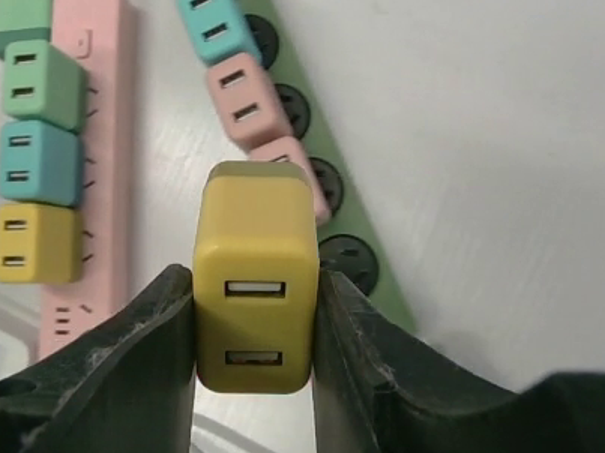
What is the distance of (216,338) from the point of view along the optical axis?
0.409 ft

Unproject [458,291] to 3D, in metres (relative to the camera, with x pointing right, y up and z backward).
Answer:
(0.084, -0.035, -0.328)

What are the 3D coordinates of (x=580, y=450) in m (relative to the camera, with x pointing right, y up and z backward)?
(0.015, -0.013, -0.034)

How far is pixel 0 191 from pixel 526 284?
0.28 meters

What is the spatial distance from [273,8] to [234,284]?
0.24 m

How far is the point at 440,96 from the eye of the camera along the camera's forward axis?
33.8 centimetres

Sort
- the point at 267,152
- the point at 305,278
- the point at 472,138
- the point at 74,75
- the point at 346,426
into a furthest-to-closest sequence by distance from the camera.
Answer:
the point at 472,138 > the point at 74,75 > the point at 267,152 > the point at 305,278 > the point at 346,426

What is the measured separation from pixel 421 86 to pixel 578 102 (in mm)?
85

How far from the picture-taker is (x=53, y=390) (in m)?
0.07

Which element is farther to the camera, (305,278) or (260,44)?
(260,44)

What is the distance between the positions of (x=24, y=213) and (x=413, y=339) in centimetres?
24.4

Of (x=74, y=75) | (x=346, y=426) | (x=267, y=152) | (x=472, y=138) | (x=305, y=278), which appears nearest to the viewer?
(x=346, y=426)

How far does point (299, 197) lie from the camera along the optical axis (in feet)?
0.44

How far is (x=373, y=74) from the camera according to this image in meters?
0.34

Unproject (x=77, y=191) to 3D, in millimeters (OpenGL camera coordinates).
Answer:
(-125, 20, -318)

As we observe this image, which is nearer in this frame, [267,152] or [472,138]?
[267,152]

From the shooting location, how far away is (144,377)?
87 mm

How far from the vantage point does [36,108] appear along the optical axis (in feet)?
0.94

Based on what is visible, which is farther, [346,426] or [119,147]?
[119,147]

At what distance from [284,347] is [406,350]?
1.66 inches

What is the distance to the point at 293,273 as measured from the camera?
119 mm

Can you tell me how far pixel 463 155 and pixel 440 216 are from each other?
37 millimetres

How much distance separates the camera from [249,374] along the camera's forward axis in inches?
5.14
